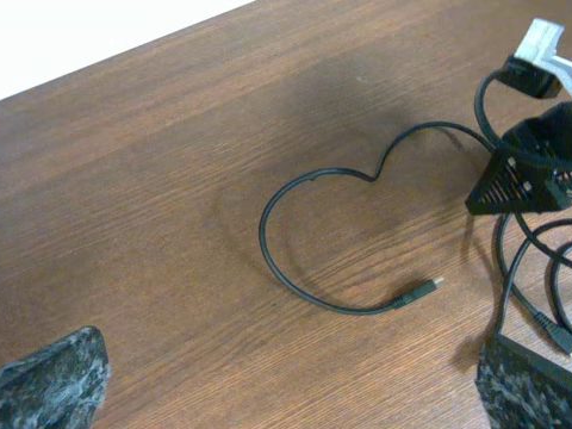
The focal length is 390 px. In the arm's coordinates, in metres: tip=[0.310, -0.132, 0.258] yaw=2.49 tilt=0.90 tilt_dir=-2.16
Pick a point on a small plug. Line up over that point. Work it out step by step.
Small plug: at (563, 337)
Where the gripper would land: (319, 384)
Offset right in the image ~ 0.213 m
Offset up in the image ~ 0.038 m
Image right, in the arm's axes = (cos(yaw), sin(yaw)) = (cos(2.49), sin(2.49)) = (-0.795, 0.606)
Image up, in the arm's axes = (-sin(yaw), cos(yaw)) = (-0.606, -0.795)
Move = offset right * image right + offset up * image up = 0.213 * (-0.795, 0.606) + 0.038 * (-0.606, -0.795) = (-0.192, 0.099) m
Target = tip + move = (0.310, -0.132) + (-0.192, 0.099) = (0.118, -0.033) m
Length of the move = sqrt((-0.192)**2 + 0.099**2) = 0.216 m
Lined up already (within 0.02 m)? 0.216 >= 0.02, so no
